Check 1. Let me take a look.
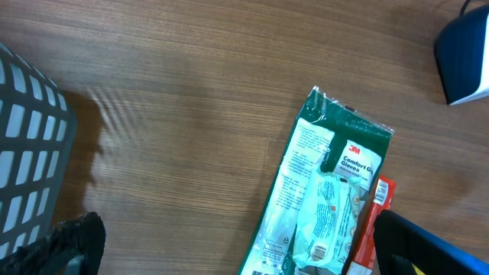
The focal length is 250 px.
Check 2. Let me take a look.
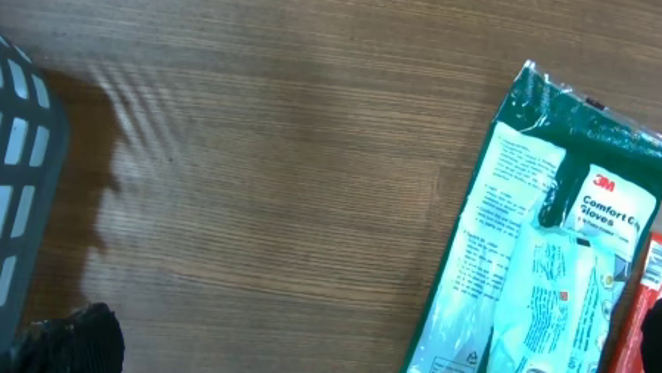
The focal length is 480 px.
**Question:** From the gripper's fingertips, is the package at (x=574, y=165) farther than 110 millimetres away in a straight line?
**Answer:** Yes.

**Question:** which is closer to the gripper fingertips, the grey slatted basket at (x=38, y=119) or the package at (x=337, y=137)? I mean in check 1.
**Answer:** The grey slatted basket.

